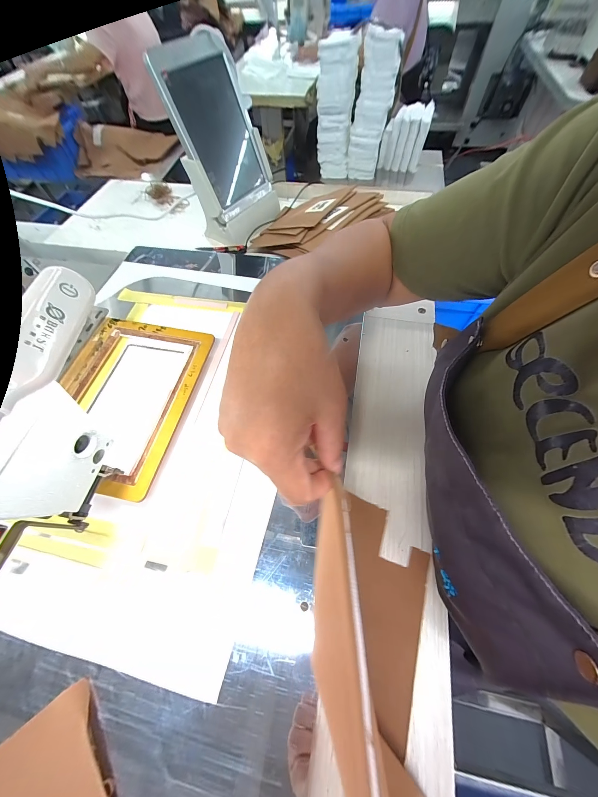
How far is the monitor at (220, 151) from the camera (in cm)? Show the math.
Edge pixels: (177, 39), (247, 243)
Physical size ≈ 38.9 cm
Size in the image = √((247 - 177)² + (243 - 39)²) = 216 px
Focal length ≈ 260 px
Depth = focal length · physical size / size in the image = 260 · 38.9 / 216 = 46.8 cm
